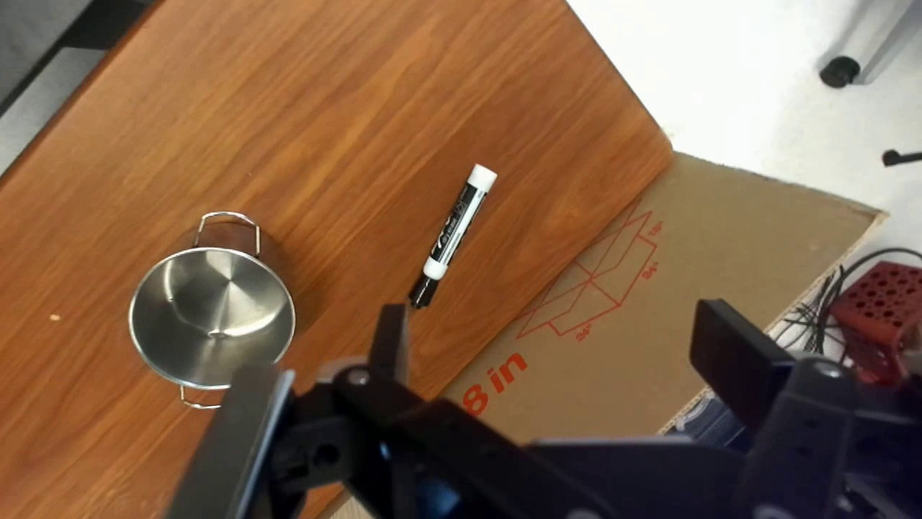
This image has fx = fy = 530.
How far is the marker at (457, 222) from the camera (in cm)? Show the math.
Real size ≈ 12.2 cm
Edge pixels: (413, 307), (487, 168)
Size in pixels = √((487 - 413)² + (307 - 168)²) = 157 px
Depth = focal length · real size / size in pixels = 530 · 12.2 / 157 = 41.2 cm
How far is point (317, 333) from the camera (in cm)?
41.3
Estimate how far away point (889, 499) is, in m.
0.114
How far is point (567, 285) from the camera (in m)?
0.438
